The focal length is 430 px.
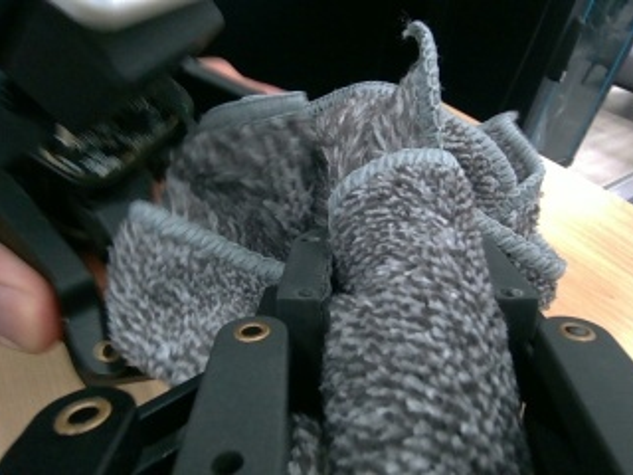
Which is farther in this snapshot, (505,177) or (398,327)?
(505,177)

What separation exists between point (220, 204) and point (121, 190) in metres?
0.034

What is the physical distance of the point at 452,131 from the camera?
10.8 centimetres

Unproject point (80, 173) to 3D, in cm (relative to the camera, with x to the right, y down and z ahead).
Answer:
(-5.9, -1.6, 11.3)

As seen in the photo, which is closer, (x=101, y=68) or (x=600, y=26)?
(x=101, y=68)

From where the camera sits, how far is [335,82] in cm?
125.6

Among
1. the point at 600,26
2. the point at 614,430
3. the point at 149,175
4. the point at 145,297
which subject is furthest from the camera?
the point at 600,26

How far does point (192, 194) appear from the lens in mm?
114

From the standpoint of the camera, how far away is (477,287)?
69 millimetres

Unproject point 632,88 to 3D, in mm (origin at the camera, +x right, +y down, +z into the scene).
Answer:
(1900, -902, 2419)

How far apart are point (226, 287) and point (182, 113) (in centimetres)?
7.0

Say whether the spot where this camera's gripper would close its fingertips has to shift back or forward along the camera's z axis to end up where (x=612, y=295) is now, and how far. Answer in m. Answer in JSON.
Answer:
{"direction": "forward", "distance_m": 0.216}

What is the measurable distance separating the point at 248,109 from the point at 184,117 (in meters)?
0.036

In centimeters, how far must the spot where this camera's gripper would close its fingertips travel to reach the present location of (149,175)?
7.7

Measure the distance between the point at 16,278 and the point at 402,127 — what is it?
0.318 feet

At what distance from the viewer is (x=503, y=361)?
0.212 ft

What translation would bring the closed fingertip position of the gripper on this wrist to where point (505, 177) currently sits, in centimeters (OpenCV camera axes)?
(3.3, -2.3, 0.2)

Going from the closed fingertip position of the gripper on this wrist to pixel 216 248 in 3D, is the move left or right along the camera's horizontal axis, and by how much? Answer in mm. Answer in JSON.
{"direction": "left", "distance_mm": 41}

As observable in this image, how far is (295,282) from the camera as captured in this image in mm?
80

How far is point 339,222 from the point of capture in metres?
0.086

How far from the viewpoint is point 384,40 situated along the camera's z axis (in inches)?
51.09

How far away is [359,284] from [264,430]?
3.0cm

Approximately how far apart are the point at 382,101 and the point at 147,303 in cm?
7.0

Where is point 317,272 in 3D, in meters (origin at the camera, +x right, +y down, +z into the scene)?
(0.000, 0.007, 0.083)

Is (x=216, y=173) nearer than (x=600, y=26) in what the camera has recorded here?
Yes

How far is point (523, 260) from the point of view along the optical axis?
10.6 cm

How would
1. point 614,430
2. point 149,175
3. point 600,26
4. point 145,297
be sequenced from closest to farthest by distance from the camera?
point 614,430, point 145,297, point 149,175, point 600,26
